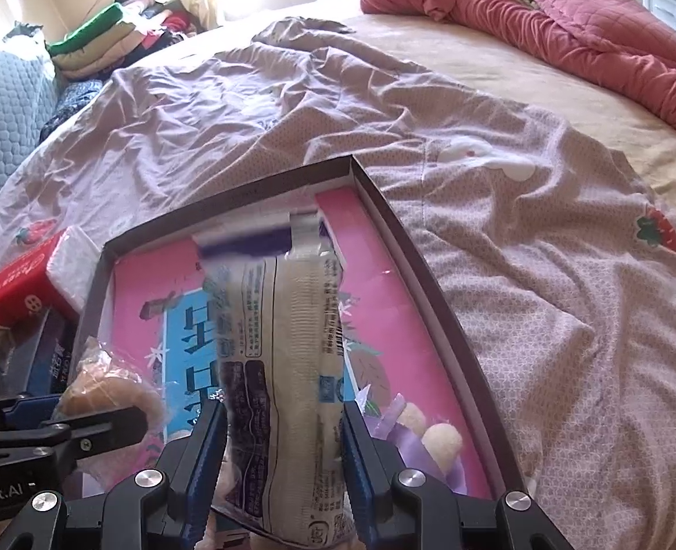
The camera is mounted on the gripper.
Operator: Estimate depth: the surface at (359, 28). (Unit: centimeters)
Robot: approx. 75.4 centimeters
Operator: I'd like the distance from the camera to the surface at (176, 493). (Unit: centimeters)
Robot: approx. 6.2 centimeters
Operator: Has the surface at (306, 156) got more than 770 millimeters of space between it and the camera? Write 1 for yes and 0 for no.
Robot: 0
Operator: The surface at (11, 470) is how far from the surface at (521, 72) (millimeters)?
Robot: approx. 698 millimeters
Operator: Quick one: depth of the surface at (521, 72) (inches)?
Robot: approx. 18.5 inches
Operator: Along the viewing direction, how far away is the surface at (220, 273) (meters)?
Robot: approx. 0.104 meters
